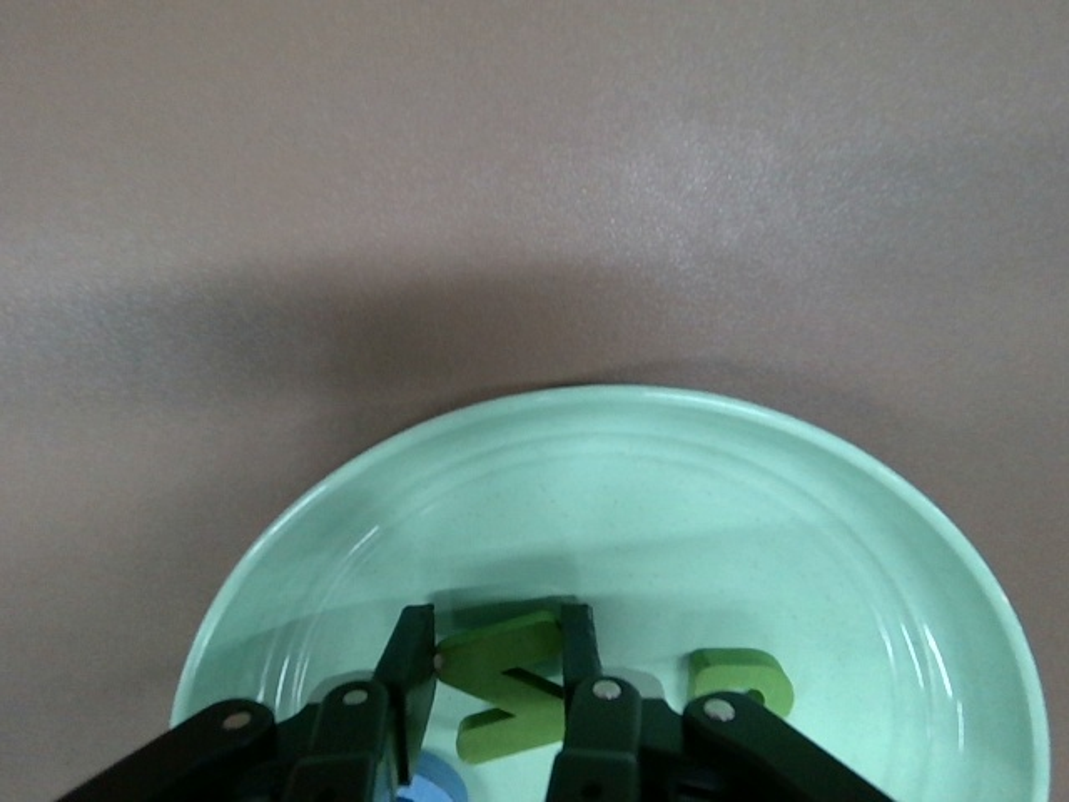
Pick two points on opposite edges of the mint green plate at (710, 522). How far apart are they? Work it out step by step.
True span ≈ 15.7 cm
Opposite edges: (259, 538), (1016, 619)
Apparent span = √((1016 − 259)² + (619 − 538)²) = 761 px
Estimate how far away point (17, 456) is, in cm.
15.7
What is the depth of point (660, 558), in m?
0.16
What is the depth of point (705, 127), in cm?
14.1
